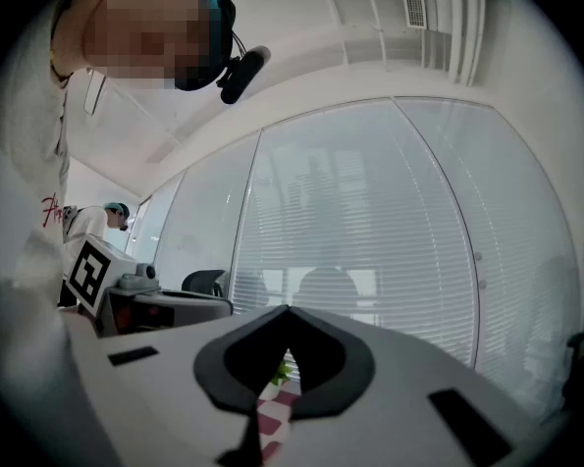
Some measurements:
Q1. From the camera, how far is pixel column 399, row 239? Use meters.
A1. 0.48 m

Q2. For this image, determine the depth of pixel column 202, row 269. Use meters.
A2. 0.79 m

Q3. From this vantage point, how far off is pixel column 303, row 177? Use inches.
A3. 29 in

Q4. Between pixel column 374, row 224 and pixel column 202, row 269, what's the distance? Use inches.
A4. 36 in

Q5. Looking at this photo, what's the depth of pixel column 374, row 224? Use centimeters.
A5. 54 cm

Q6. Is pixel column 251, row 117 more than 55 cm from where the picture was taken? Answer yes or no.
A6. Yes

